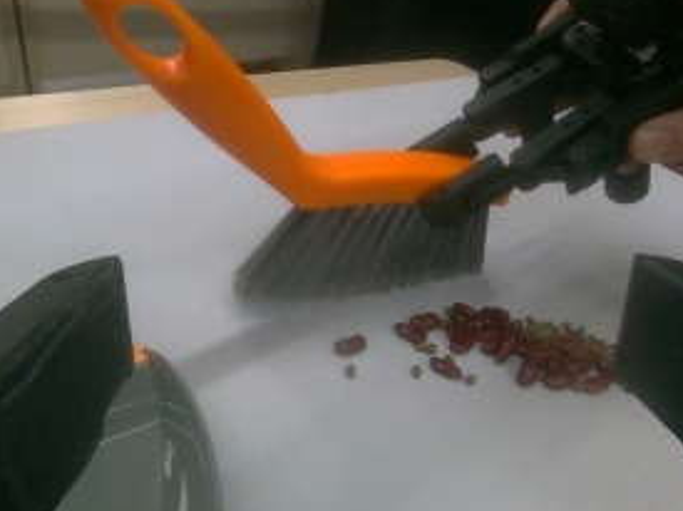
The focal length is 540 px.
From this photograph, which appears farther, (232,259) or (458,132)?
(232,259)

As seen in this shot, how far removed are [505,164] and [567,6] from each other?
87 millimetres

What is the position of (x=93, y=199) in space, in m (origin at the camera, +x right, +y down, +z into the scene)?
(-0.143, -0.032, 0.303)

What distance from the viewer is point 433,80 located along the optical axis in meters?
0.634

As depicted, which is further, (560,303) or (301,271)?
(560,303)

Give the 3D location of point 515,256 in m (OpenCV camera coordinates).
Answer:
(0.107, 0.001, 0.336)

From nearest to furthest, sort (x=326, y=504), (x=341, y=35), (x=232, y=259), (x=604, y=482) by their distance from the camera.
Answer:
(x=326, y=504), (x=604, y=482), (x=232, y=259), (x=341, y=35)

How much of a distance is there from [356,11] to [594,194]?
49.43 inches

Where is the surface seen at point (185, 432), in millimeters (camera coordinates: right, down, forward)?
(-53, 60, 181)

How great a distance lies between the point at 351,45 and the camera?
155.5 centimetres

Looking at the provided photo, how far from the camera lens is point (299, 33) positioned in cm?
170.3

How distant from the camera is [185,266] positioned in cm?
27.3

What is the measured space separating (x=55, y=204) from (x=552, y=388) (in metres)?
0.275

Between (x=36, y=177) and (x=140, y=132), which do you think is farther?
(x=140, y=132)

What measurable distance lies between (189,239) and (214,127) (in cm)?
12.2

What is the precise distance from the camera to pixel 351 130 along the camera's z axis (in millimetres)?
438

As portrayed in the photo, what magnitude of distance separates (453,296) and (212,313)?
12.8cm

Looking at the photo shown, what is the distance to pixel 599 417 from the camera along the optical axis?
246 mm

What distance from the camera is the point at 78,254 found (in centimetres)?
26.6

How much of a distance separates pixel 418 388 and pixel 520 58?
161 millimetres

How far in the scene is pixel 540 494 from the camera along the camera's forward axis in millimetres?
210

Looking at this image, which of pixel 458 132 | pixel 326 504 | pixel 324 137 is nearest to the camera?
pixel 326 504

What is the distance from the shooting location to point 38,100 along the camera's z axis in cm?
41.8
